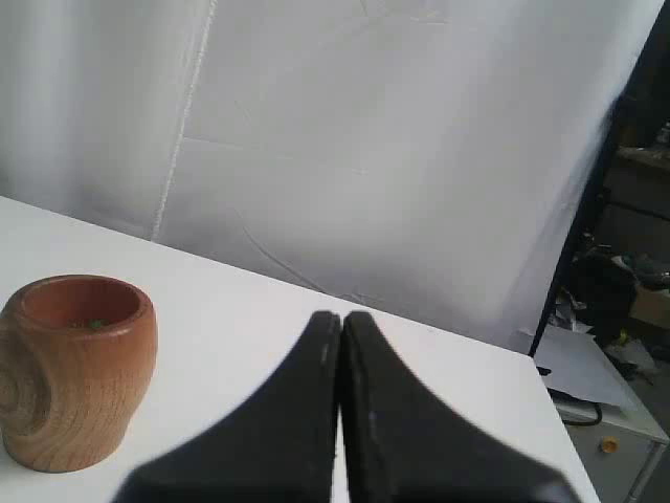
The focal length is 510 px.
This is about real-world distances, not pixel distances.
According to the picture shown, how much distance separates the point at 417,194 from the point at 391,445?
714mm

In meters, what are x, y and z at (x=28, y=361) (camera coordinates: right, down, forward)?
(-0.180, 0.077, 0.307)

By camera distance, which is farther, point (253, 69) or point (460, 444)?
point (253, 69)

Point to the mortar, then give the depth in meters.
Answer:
[76, 367], 0.312 meters

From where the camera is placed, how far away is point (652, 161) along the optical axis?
130.24 inches

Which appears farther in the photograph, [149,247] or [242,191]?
[242,191]

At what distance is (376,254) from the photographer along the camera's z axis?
795 millimetres

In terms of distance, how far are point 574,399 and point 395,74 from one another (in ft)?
2.061

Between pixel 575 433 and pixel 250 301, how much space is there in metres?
0.613

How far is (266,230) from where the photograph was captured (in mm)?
822

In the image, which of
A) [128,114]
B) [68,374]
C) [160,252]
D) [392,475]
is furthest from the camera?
[128,114]

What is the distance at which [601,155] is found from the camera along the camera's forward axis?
2.329 feet

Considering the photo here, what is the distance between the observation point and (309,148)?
0.782m

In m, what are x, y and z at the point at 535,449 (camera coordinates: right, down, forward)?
(0.199, 0.217, 0.516)

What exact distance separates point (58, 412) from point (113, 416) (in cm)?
3.7

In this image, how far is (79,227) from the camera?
709 millimetres

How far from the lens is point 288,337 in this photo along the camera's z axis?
58.9 centimetres

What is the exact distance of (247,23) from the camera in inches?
29.44
